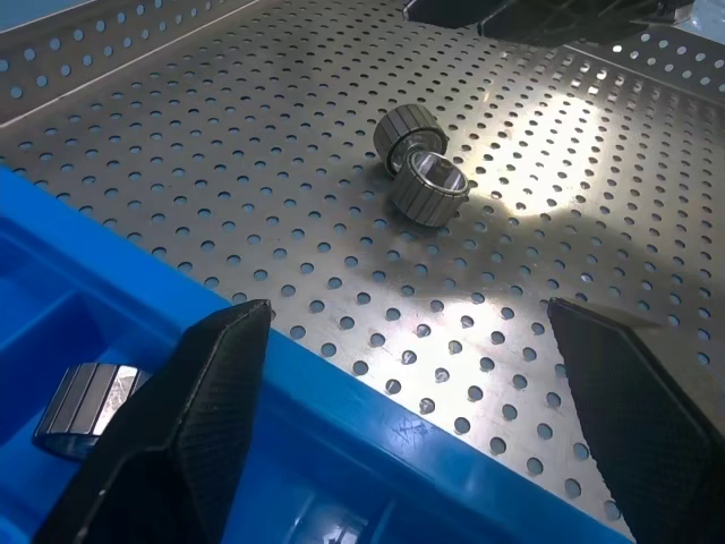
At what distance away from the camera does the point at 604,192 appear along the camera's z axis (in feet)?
0.89

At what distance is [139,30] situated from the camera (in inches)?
10.95

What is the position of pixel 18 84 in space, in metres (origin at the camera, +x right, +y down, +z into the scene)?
(-0.183, -0.102, 0.233)

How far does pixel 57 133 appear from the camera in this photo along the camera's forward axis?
23.7cm

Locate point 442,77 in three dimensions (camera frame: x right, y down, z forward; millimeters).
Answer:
(60, -147, 327)

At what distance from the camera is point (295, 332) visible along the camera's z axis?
0.603ft

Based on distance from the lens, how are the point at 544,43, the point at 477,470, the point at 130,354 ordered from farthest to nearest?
the point at 544,43, the point at 130,354, the point at 477,470

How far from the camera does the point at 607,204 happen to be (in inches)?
10.43

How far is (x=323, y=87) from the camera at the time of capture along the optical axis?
29.8cm

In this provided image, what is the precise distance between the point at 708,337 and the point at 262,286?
217 mm

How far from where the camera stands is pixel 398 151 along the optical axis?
231mm

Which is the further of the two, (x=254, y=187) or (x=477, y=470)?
(x=254, y=187)

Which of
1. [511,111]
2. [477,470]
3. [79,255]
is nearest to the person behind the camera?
[477,470]

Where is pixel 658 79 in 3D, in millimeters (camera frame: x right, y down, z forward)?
(254, -167, 372)

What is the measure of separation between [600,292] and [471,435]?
0.11 metres

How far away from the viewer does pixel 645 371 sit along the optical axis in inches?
2.70

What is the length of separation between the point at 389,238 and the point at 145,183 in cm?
12.6

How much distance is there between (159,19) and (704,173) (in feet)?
1.25

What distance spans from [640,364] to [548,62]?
0.37 metres

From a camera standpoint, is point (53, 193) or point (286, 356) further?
point (53, 193)

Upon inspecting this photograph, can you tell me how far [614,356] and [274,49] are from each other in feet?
1.05

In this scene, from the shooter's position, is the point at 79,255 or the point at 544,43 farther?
the point at 544,43

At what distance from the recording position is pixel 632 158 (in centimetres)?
29.9
